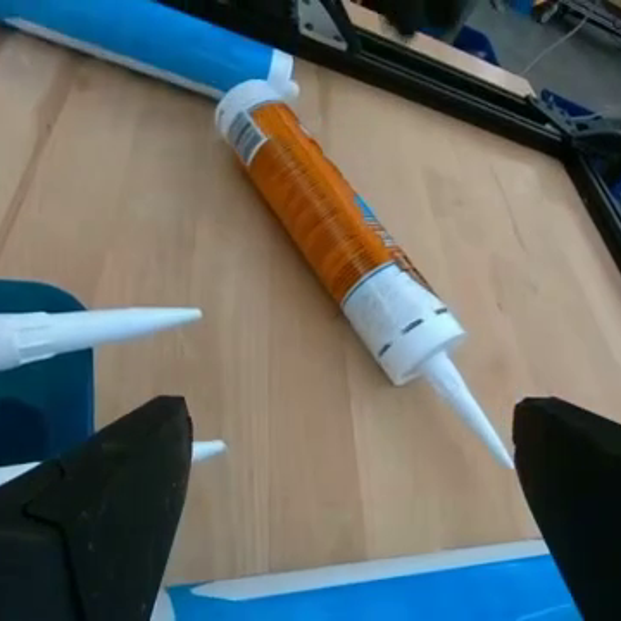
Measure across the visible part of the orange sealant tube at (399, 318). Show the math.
Actual size ~ 28.4 cm
Opposite edges: (229, 91), (510, 466)
Apparent size = sqrt((510 - 229)**2 + (466 - 91)**2) = 469 px
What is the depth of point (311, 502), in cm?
25.9
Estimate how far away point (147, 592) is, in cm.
8.2
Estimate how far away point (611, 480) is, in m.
0.08
